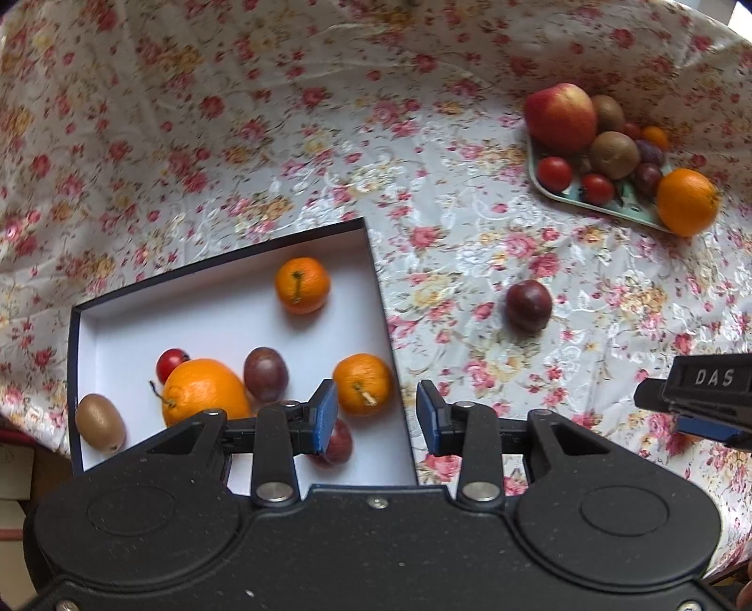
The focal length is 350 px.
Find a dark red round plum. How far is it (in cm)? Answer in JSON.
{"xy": [528, 300], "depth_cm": 23.3}
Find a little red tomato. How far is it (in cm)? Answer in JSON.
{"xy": [552, 172], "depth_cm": 27.4}
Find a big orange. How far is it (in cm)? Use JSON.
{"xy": [199, 385], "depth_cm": 20.2}
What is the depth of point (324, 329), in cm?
26.5
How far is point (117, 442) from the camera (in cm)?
23.6
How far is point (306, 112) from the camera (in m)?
0.33
